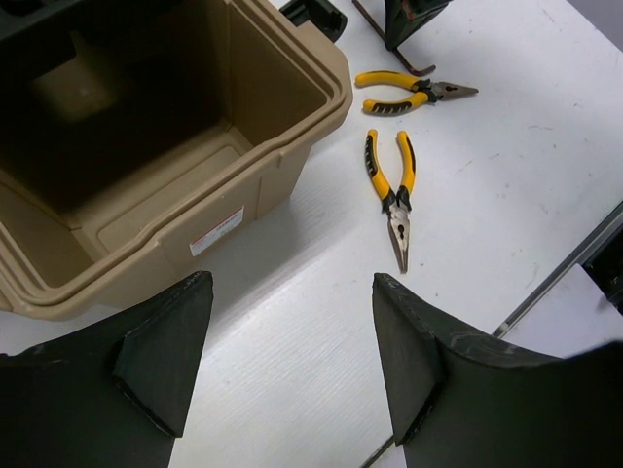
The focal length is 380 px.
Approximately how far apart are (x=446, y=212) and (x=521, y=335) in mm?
153

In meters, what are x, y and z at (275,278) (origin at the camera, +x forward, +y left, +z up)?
(0.382, 0.028, -0.040)

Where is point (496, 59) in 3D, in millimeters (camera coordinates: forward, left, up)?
(521, -266, 244)

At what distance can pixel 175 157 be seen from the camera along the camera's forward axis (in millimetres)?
401

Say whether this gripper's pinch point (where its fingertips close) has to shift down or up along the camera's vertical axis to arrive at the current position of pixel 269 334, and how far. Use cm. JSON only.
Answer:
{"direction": "down", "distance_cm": 7.6}

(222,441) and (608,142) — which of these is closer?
(222,441)

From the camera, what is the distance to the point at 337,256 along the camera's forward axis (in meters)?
0.399

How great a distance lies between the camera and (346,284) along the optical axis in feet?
1.283

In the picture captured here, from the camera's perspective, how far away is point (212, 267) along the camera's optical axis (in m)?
0.376

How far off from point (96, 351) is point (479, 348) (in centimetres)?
7.5

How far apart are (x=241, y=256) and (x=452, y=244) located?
0.757ft

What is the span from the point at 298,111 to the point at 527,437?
278mm

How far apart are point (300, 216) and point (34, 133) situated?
28.2 cm

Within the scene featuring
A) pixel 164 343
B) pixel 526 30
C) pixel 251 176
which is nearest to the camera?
pixel 164 343

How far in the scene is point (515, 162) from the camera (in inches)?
18.58

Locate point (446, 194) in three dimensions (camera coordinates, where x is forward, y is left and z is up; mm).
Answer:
(442, -165, 50)

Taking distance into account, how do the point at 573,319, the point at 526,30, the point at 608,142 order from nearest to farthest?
the point at 573,319 < the point at 608,142 < the point at 526,30

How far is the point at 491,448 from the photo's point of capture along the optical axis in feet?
0.198

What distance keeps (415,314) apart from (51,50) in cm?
28.5

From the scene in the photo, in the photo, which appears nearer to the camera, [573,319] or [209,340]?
[209,340]

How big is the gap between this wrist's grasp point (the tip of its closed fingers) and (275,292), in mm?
233

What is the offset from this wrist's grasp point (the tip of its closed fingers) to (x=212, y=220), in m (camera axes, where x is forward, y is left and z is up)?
(0.135, 0.062, 0.029)

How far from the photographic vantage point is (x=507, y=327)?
1.325ft

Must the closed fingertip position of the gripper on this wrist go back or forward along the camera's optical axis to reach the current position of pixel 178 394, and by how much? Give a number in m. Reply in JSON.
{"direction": "back", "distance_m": 0.036}

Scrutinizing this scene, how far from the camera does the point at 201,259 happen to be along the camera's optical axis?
37.5 cm

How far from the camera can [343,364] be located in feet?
1.203

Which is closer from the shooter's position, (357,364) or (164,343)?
(164,343)
